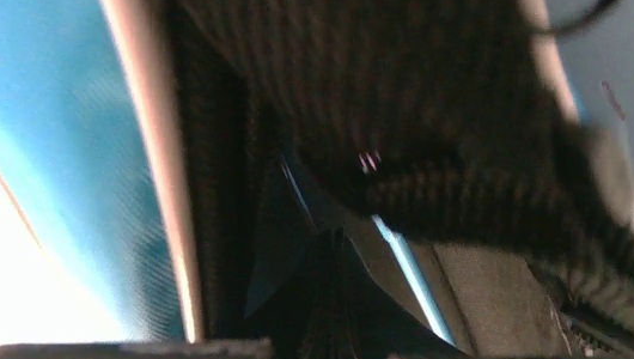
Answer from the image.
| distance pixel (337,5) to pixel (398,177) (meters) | 0.035 |
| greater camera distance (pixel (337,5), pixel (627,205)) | pixel (627,205) |
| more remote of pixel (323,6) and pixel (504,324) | pixel (504,324) |
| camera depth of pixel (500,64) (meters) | 0.088 |
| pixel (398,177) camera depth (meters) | 0.100 |
